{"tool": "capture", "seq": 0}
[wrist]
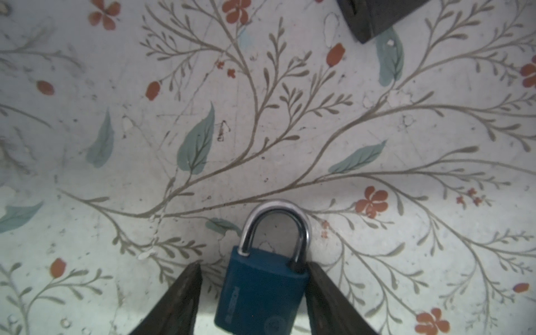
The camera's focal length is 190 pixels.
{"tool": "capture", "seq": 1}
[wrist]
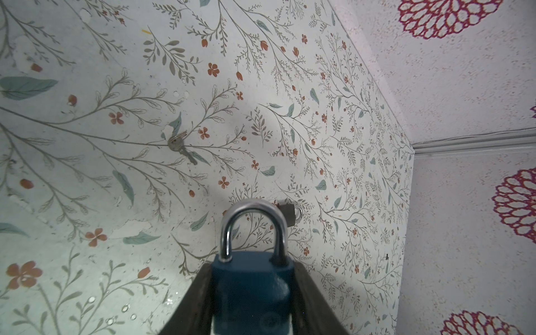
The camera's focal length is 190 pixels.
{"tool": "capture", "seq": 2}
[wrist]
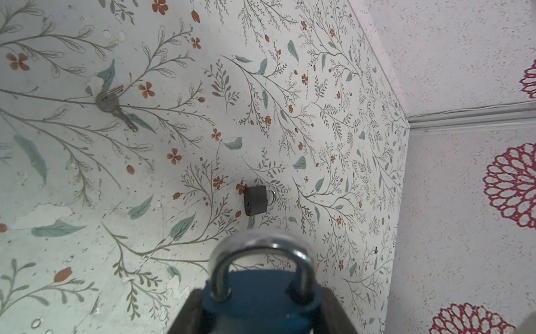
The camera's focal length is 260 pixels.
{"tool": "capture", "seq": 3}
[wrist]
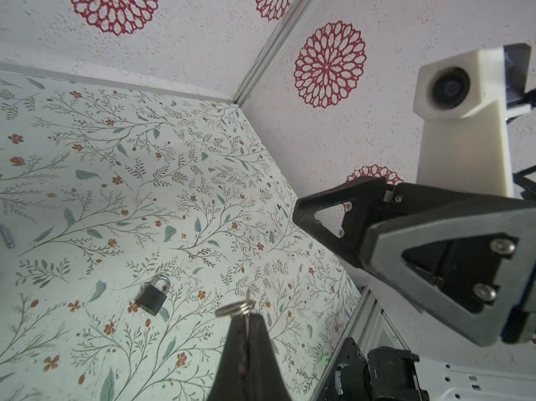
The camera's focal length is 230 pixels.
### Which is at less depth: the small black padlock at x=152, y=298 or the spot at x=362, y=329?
the small black padlock at x=152, y=298

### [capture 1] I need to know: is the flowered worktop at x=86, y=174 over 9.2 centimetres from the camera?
yes

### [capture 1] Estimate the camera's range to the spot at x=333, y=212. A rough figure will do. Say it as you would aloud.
thirty-seven centimetres

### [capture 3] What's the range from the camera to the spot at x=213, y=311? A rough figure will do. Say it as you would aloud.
thirty-seven centimetres

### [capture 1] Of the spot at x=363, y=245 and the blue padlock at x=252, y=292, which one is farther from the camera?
the spot at x=363, y=245

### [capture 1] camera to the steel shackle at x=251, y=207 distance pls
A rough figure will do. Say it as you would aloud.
nine centimetres

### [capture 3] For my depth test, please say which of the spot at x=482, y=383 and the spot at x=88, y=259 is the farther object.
the spot at x=482, y=383

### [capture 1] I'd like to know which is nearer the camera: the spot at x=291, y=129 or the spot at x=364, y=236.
the spot at x=291, y=129

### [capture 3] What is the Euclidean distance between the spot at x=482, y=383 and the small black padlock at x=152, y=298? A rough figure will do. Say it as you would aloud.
forty-eight centimetres

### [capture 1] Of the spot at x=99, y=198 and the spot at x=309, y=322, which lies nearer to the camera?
the spot at x=309, y=322

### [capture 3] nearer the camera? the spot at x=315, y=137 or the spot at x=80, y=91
the spot at x=80, y=91

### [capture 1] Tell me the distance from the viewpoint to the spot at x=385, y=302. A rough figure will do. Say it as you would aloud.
forty-eight centimetres

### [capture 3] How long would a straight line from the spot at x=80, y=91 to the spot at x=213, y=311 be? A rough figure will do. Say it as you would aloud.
forty-seven centimetres

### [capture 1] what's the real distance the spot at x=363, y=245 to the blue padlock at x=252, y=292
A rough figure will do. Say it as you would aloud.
forty-five centimetres

